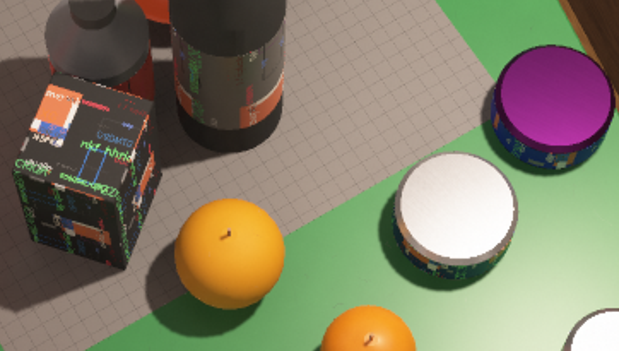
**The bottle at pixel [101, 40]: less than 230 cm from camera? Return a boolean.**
True

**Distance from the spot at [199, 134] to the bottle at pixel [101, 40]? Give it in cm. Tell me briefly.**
About 12 cm, straight-line.

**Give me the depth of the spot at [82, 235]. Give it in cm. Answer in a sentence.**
I'd say 125 cm.

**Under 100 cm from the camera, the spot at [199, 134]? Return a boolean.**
False

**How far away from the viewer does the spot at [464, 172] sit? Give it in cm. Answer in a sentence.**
The camera is 129 cm from the spot at [464, 172].

